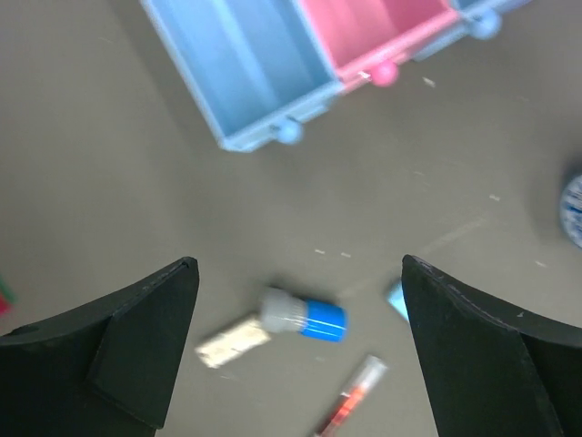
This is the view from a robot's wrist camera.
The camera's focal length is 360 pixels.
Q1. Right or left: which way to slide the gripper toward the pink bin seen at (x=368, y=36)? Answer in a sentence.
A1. Relative to the gripper, the pink bin seen at (x=368, y=36) is on the right.

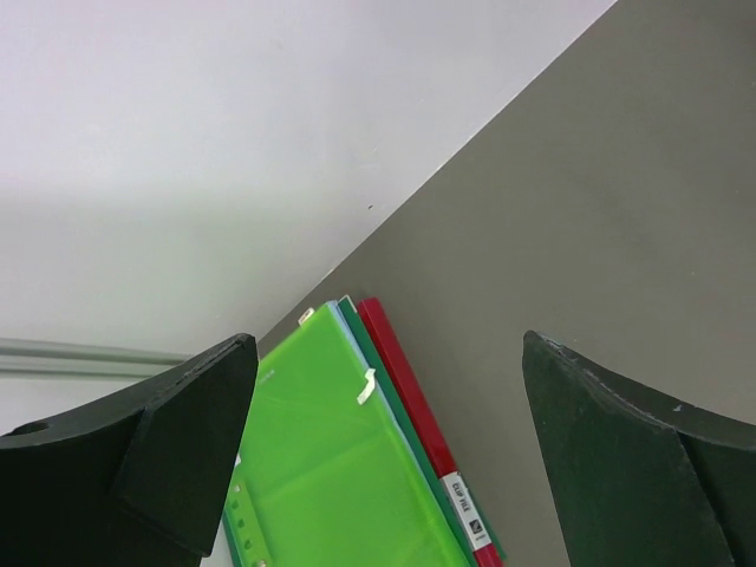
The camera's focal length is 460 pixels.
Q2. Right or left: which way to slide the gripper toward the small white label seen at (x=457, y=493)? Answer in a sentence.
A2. Relative to the gripper, the small white label seen at (x=457, y=493) is on the right.

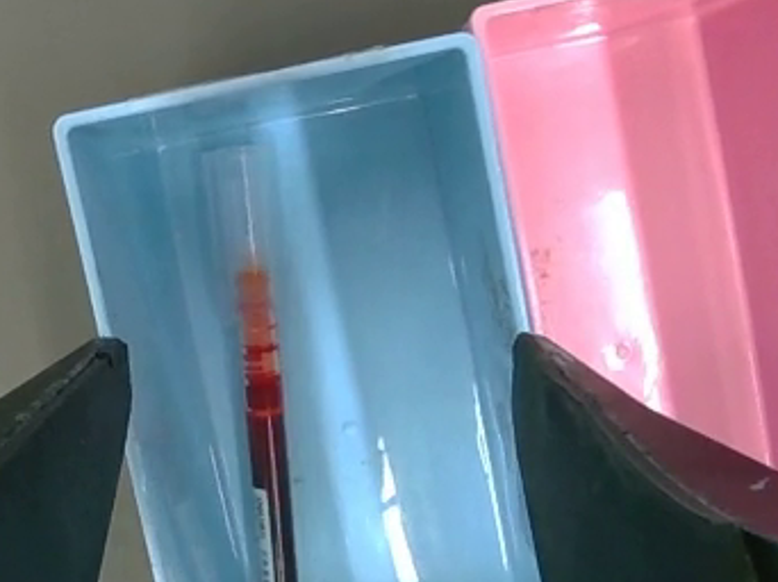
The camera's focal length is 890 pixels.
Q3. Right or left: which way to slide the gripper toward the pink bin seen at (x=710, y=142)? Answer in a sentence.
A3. Relative to the gripper, the pink bin seen at (x=710, y=142) is on the right.

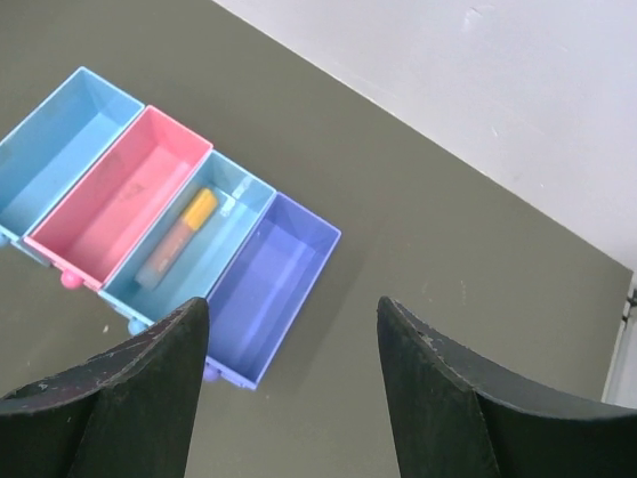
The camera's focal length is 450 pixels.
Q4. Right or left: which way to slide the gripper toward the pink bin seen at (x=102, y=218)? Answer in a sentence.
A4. Relative to the gripper, the pink bin seen at (x=102, y=218) is on the left.

